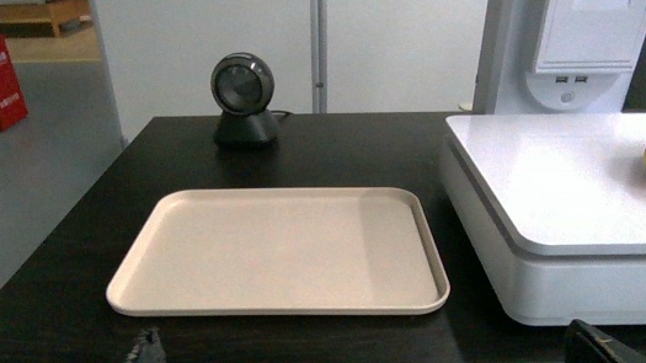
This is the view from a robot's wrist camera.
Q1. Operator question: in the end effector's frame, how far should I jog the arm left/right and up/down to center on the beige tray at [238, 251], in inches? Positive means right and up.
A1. [-3.5, -8.3]

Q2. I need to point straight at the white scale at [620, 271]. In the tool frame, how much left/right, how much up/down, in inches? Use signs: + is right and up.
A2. [8.3, -5.5]

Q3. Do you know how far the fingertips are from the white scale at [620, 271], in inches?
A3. 13.1

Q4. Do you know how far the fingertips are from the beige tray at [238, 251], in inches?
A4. 16.4

